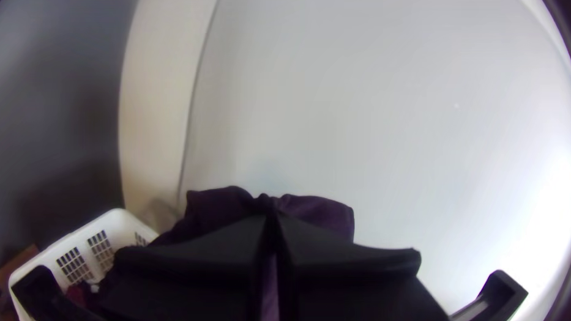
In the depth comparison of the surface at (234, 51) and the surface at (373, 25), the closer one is the surface at (373, 25).
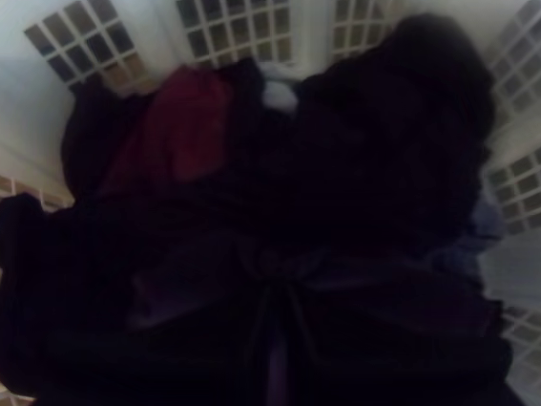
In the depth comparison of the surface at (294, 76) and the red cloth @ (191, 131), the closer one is the red cloth @ (191, 131).
